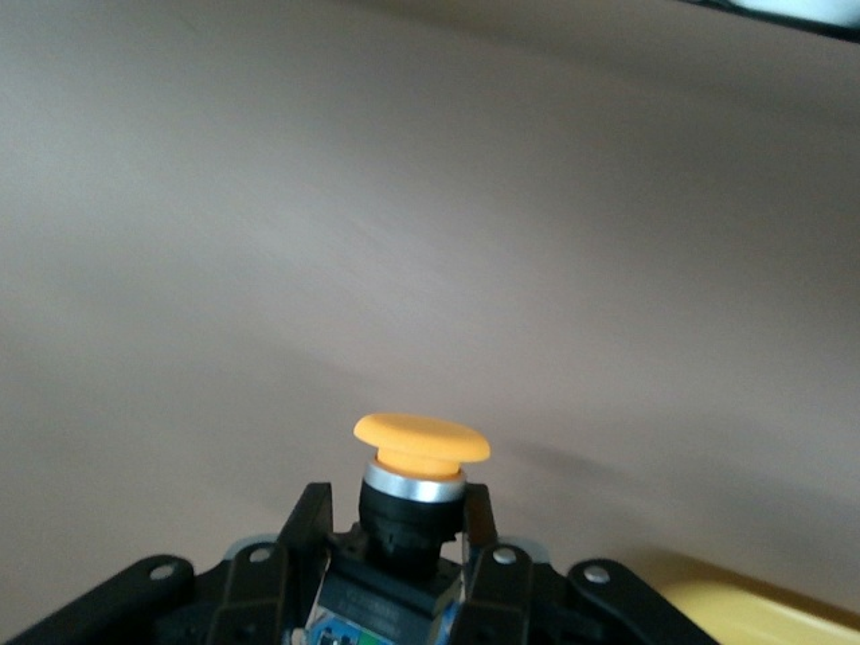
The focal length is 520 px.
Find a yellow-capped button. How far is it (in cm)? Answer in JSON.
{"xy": [417, 446], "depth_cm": 14.0}
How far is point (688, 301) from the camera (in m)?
0.232
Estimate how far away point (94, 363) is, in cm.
28.8
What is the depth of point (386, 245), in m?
0.259
